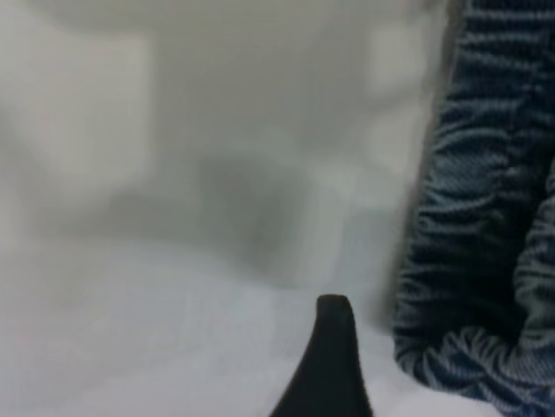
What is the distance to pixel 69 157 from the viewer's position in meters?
0.12

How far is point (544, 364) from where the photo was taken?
13.5 centimetres

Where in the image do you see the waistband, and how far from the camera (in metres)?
(488,219), 0.145 metres

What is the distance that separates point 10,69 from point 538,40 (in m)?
0.12

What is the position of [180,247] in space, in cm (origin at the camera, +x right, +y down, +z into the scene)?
(-2.5, 1.0, 13.8)

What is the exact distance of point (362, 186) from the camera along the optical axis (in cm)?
14.4

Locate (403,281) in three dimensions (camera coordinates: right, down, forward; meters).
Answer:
(0.037, 0.021, 0.156)

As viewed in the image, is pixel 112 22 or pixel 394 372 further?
pixel 394 372

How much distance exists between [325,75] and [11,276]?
3.51 inches

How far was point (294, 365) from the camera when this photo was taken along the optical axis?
159mm

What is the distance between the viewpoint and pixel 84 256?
0.13 metres

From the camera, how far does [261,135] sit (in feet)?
0.44

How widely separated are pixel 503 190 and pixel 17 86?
0.12 m

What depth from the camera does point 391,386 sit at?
0.17m

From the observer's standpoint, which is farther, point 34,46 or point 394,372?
point 394,372

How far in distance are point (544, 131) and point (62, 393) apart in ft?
0.47

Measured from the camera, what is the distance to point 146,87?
0.401 ft
